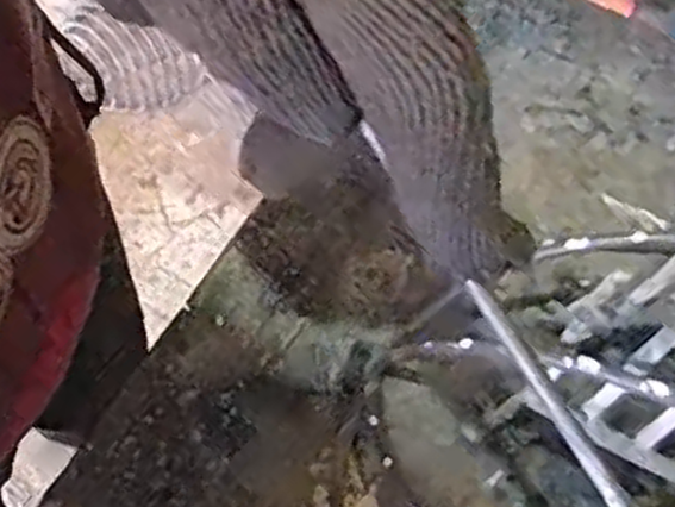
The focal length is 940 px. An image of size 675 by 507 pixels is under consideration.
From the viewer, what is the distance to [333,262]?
1.223 ft

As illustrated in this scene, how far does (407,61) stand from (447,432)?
198 mm

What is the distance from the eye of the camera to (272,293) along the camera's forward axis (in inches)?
14.26

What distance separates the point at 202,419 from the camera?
33.6 centimetres

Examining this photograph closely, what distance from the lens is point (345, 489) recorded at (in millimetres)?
335

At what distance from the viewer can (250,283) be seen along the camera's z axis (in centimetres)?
36.2

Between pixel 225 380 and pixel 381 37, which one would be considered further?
pixel 225 380

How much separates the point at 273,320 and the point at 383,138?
170mm

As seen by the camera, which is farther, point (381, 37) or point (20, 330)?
point (20, 330)

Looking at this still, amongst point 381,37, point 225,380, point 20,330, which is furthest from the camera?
point 225,380

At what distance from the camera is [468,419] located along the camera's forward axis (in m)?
0.352

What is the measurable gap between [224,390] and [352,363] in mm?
50

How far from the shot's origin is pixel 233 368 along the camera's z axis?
34.7 centimetres

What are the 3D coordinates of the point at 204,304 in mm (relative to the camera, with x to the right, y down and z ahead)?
(-51, 19, 355)

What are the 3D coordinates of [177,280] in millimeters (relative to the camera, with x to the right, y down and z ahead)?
(-233, 39, 1351)

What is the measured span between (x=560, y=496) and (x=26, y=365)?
0.641ft

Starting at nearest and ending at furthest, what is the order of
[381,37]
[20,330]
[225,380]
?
[381,37] < [20,330] < [225,380]

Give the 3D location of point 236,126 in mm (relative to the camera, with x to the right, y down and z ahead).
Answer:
(-158, -196, 1456)

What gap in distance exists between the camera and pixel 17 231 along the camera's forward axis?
11.17 inches

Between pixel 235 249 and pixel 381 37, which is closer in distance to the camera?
pixel 381 37

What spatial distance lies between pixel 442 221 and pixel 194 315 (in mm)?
169

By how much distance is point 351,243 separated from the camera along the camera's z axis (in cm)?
37.5

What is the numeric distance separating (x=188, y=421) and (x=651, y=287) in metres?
0.166
